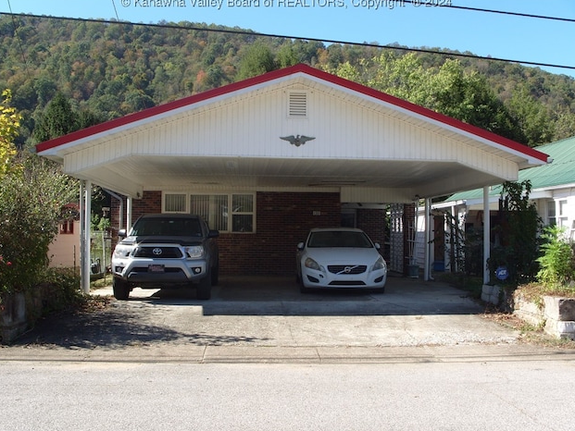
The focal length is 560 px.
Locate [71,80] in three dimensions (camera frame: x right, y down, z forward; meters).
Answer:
(-14.33, -8.95, 36.87)

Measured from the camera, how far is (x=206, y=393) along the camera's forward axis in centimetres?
587

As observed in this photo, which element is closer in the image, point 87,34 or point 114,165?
point 114,165

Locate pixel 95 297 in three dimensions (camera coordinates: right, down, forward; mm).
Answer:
(-3931, 1681, 11389)

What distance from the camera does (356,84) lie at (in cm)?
1064

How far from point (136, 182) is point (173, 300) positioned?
18.3ft

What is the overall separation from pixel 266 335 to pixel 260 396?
121 inches

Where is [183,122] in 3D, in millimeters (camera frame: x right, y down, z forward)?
(-2008, -1801, 10753)

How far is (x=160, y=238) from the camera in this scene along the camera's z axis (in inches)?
436

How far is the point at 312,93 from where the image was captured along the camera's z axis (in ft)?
35.9

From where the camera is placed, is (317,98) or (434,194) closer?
(317,98)

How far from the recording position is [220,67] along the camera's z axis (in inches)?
1866

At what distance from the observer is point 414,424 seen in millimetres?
4956

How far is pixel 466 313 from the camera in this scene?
1066 cm

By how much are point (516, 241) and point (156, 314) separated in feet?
24.2

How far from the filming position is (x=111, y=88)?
3591 cm

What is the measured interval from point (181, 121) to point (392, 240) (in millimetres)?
11753

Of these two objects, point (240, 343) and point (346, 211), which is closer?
point (240, 343)

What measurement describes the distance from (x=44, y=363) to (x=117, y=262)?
13.4ft

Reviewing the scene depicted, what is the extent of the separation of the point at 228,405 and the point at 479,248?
1103 cm

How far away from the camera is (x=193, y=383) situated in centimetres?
627

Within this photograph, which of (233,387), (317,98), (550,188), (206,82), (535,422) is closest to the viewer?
(535,422)

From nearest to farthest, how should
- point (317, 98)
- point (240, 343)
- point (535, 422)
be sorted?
point (535, 422), point (240, 343), point (317, 98)
